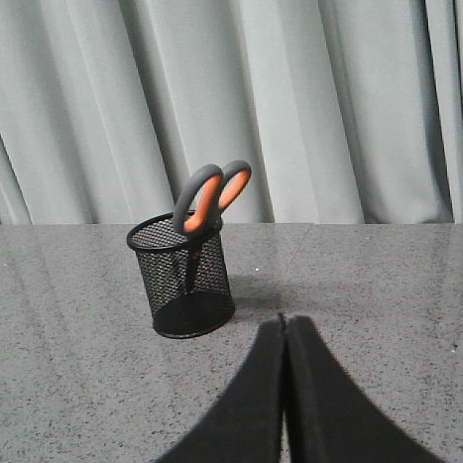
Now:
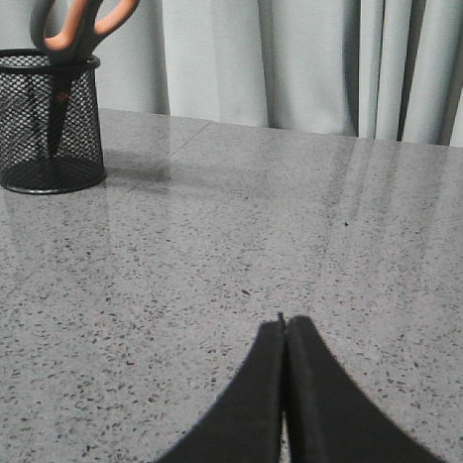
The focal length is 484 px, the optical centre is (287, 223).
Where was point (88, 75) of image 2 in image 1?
[215, 237]
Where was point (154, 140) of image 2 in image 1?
[266, 257]
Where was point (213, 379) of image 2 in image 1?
out of view
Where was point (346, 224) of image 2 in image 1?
[455, 345]
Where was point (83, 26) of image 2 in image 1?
[211, 208]
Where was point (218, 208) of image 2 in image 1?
[334, 336]
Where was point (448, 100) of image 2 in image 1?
out of view
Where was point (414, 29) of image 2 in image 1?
out of view
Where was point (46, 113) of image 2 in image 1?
[187, 275]
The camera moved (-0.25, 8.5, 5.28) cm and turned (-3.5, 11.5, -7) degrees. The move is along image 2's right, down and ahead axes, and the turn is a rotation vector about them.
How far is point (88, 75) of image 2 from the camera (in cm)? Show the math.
Match in image 1: (215, 237)
Lens distortion: small
Corrected for the turn = (215, 237) rotated by (3.5, -11.5, 7) degrees = (112, 192)
Parallax in y = 192 - 75 = 117 px
Pixels from centre = 192 - 223 = -31 px
Depth = (focal length * move down - pixels from centre * move ahead) / parallax = (484 * 8.5 - (-31) * 5.28) / 117 = (4114 - (-163.68)) / 117 = 4277.68 / 117 = 36.6 cm
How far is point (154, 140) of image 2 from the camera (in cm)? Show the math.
Match in image 1: (266, 257)
Lens distortion: small
Corrected for the turn = (266, 257) rotated by (3.5, -11.5, 7) degrees = (165, 219)
Parallax in y = 219 - 140 = 79 px
Pixels from centre = 219 - 223 = -4 px
Depth = (focal length * move down - pixels from centre * move ahead) / parallax = (484 * 8.5 - (-4) * 5.28) / 79 = (4114 - (-21.12)) / 79 = 4135.12 / 79 = 52.3 cm
